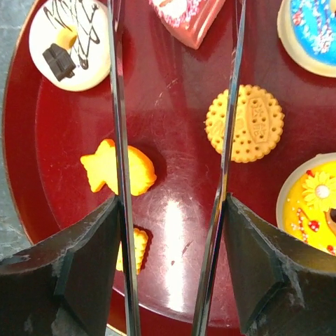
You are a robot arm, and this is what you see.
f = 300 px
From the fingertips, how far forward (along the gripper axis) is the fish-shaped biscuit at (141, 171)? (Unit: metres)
about 0.044 metres
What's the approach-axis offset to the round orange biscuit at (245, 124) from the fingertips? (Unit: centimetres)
about 5.8 centimetres
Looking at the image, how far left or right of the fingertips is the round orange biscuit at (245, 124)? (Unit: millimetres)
right by 44 millimetres
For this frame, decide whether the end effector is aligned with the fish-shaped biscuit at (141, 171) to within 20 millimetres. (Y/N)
N
